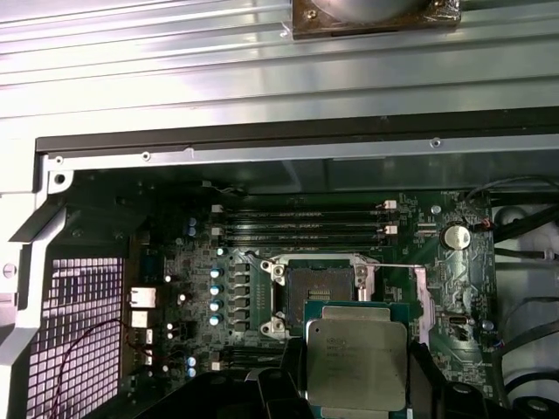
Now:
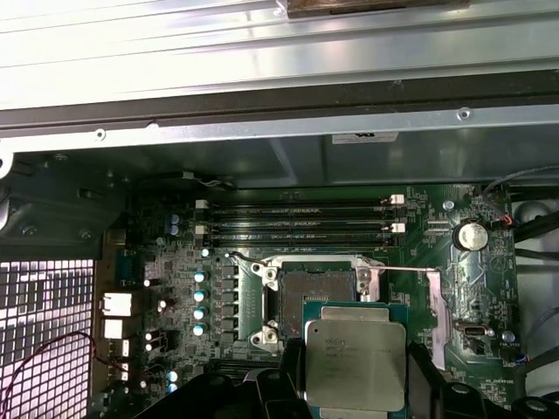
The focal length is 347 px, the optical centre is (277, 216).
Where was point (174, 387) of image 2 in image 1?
[192, 371]
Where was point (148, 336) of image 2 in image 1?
[169, 326]
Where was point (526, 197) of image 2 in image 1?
[505, 202]
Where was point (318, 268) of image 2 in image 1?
[320, 265]
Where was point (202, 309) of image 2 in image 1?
[217, 302]
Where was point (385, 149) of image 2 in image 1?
[380, 163]
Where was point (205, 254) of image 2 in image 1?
[220, 253]
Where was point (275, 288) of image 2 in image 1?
[282, 283]
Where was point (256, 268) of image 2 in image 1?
[265, 265]
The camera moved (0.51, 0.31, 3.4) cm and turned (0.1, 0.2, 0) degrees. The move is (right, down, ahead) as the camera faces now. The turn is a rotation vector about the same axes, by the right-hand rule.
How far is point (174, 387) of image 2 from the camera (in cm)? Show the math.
Same point in image 1: (192, 371)
Lens distortion: small
Corrected for the turn = (192, 371) rotated by (-0.1, -0.2, 0) degrees = (191, 372)
Parallax in x = 191 - 174 = 17 px
Pixels from centre = 191 - 277 = -86 px
Depth = (focal length * move right - pixels from centre * move ahead) / parallax = (347 * 0.51 - (-86) * 3.4) / 17 = (176.97 - (-292.4)) / 17 = 469.37 / 17 = 27.6 cm
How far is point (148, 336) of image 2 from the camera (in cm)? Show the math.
Same point in image 1: (169, 326)
Lens distortion: small
Corrected for the turn = (169, 326) rotated by (-0.1, -0.2, 0) degrees = (168, 327)
Parallax in x = 168 - 148 = 20 px
Pixels from centre = 168 - 277 = -109 px
Depth = (focal length * move right - pixels from centre * move ahead) / parallax = (347 * 0.51 - (-109) * 3.4) / 20 = (176.97 - (-370.6)) / 20 = 547.57 / 20 = 27.4 cm
